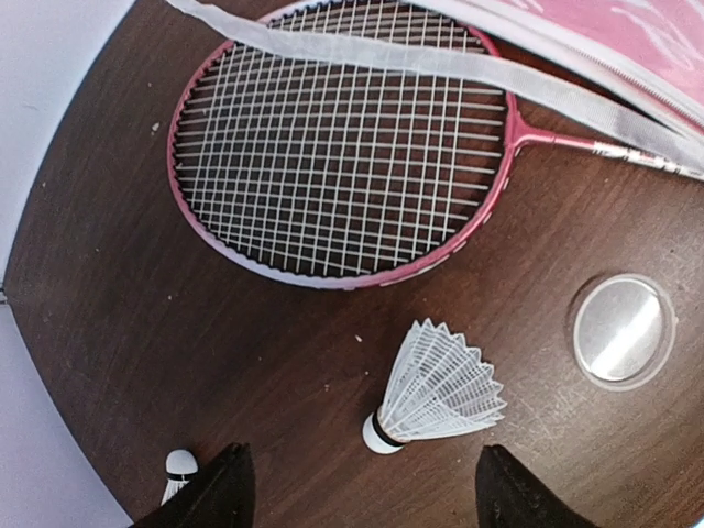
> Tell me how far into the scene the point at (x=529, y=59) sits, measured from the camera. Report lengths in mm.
178 millimeters
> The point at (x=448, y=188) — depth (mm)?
194 millimeters
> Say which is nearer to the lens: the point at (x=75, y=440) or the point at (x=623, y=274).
the point at (x=623, y=274)
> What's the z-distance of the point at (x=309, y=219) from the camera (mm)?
218 millimeters
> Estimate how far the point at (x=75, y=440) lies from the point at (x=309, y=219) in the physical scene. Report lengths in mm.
406 millimeters
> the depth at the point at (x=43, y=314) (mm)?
327 millimeters
